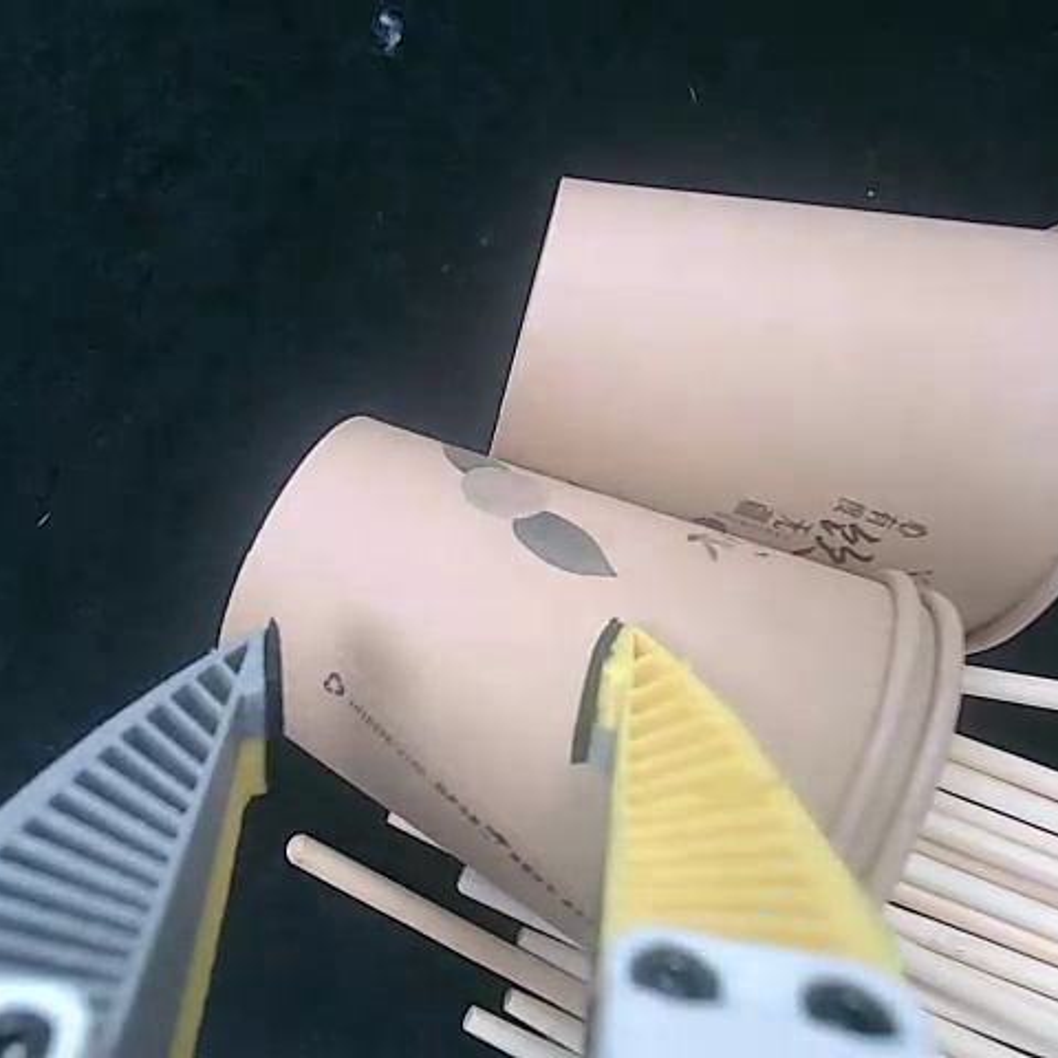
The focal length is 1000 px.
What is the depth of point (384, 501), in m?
0.145
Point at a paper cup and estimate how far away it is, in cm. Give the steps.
Position in the image: (693, 583)
Opposite edges: (521, 900), (637, 506)
Size in the image = √((637 − 521)² + (900 − 506)²) = 411 px
True size ≈ 5.9 cm
Depth = focal length × true size / size in the image = 1000 × 5.9 / 411 = 14.4 cm
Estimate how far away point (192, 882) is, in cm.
9.5
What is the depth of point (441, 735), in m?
0.135
